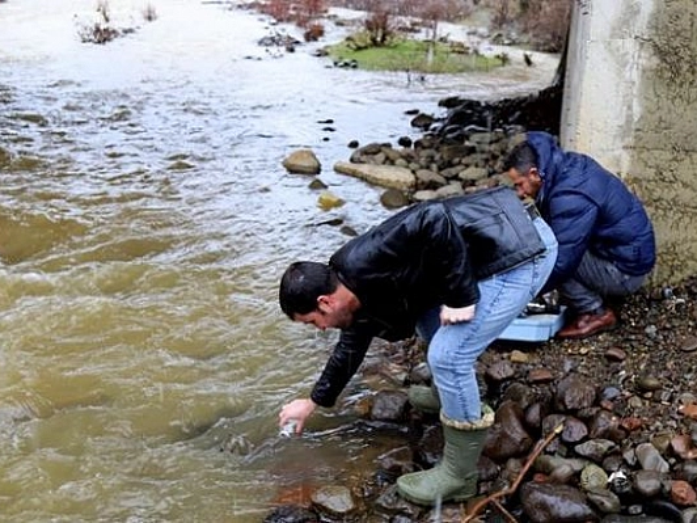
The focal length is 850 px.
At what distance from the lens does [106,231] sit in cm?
743

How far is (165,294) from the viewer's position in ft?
20.2

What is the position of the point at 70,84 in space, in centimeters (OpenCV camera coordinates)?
(-485, -308, 1472)

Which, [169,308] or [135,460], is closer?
[135,460]

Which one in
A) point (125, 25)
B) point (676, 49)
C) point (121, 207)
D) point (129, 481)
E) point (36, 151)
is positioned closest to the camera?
point (129, 481)

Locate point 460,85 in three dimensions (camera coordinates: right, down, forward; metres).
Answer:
(2.05, -3.21, 15.53)

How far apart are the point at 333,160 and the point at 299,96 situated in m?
4.45

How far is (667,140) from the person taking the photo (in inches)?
194

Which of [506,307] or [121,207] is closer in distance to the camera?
[506,307]

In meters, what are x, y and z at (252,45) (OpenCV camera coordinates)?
(-2.31, -5.19, 20.35)

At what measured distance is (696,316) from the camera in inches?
182

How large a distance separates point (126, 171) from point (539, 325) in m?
6.01

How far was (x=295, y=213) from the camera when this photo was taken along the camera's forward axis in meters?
8.05

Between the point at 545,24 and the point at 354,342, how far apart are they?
68.5ft

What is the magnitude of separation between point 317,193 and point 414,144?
223 centimetres

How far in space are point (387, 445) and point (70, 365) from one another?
2.05 metres

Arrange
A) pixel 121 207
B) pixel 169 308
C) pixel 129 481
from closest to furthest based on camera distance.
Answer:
pixel 129 481
pixel 169 308
pixel 121 207

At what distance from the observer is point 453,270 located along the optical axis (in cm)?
316

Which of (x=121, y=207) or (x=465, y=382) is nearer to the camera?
(x=465, y=382)

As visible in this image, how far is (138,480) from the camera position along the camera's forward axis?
13.3 feet

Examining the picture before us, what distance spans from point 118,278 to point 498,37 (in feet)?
61.6

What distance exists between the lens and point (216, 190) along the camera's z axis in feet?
28.8

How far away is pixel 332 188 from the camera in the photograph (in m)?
8.87
